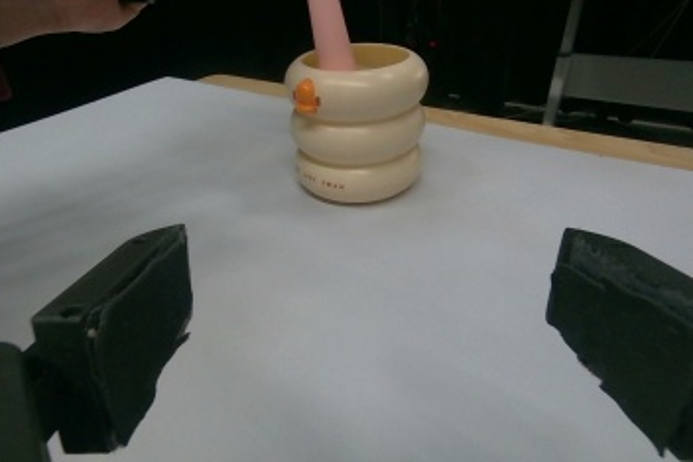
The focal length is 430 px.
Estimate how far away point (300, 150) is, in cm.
33.5
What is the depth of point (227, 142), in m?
0.444
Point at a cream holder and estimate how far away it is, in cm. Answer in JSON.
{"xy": [357, 124], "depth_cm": 29.1}
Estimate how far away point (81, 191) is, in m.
0.376
